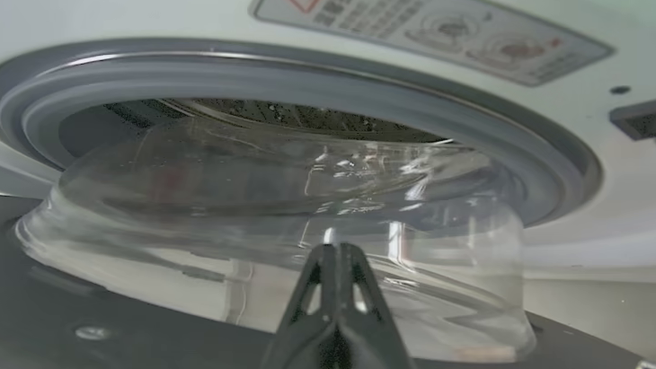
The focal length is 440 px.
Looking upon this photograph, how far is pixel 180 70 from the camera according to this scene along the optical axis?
0.470 feet

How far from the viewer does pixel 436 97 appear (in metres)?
0.14

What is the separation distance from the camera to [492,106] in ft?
0.47

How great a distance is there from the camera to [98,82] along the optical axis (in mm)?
155

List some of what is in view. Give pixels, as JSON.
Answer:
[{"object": "glass", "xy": [279, 209]}]

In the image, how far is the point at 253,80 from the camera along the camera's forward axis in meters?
0.14

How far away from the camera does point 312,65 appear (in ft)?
0.44
